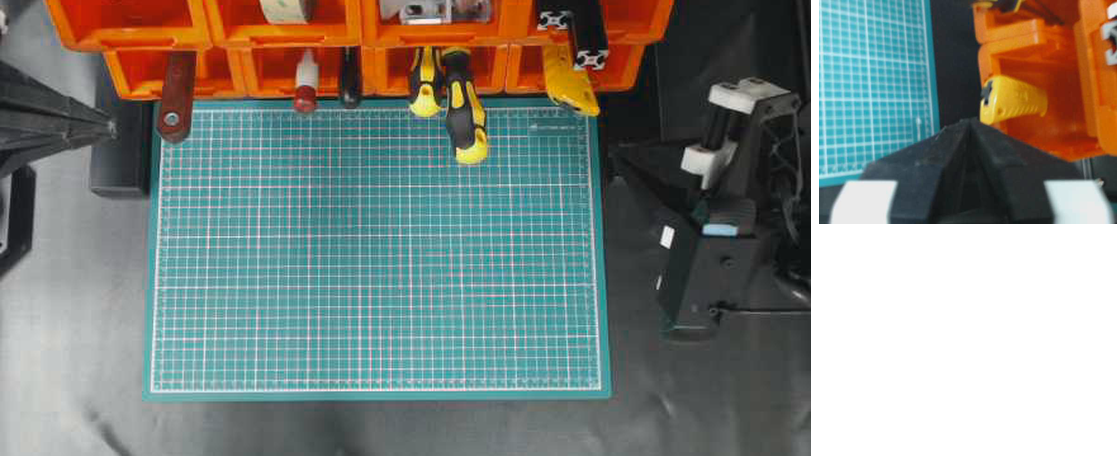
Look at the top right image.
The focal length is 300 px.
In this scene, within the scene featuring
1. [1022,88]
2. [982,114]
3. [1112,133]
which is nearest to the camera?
[1112,133]

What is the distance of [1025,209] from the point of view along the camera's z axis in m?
0.078

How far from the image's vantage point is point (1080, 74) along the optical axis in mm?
209

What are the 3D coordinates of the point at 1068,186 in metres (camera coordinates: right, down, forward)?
(0.024, 0.016, 0.072)

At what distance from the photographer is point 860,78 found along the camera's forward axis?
33.7 cm

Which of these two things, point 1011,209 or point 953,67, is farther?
point 953,67

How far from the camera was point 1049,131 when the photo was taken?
34.2cm

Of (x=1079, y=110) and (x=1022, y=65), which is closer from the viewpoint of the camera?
(x=1022, y=65)

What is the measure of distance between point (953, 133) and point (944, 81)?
0.952 ft

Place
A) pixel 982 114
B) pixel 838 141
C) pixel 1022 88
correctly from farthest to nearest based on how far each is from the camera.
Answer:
1. pixel 838 141
2. pixel 1022 88
3. pixel 982 114

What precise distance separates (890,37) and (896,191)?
320mm

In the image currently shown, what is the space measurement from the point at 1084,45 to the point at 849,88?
242 mm

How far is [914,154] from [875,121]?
0.859ft

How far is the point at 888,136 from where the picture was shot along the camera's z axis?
0.350 metres

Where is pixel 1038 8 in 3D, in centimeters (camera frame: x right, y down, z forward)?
(7.5, -11.3, 31.5)

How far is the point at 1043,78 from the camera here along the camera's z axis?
0.339 meters

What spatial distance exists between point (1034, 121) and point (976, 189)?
0.139m

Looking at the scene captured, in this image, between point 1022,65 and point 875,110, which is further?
point 875,110

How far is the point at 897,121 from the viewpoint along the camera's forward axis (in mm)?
358

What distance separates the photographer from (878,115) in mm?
345

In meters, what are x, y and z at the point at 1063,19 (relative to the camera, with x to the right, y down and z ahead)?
(0.119, -0.119, 0.368)

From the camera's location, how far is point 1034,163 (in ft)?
0.290

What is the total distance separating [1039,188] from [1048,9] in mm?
305
